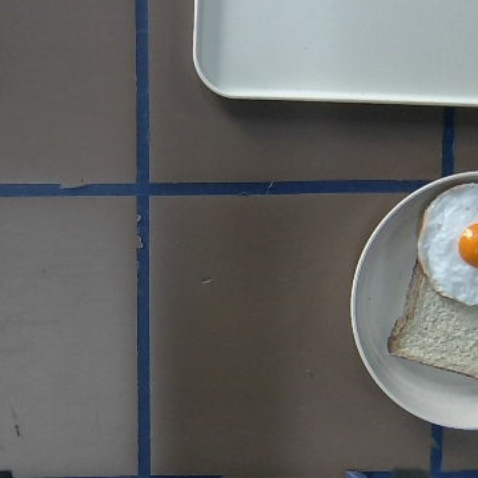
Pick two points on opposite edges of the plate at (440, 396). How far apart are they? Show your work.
Real span: about 19.4 cm
Edge pixels: (460, 175), (460, 428)
Span in the image = 428 - 175 = 253 px
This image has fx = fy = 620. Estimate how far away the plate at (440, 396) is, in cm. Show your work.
Depth = focal length * real span / span in the image = 620 * 19.4 / 253 = 47.5 cm
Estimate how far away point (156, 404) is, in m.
0.499
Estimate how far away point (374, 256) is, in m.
0.475
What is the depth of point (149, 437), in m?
0.501
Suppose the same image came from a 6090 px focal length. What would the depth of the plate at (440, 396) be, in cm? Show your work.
Depth = focal length * real span / span in the image = 6090 * 19.4 / 253 = 467.0 cm
